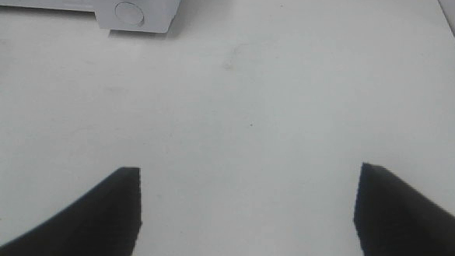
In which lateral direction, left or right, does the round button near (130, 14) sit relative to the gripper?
Left.

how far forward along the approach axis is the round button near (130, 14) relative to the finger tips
~40.7 centimetres.

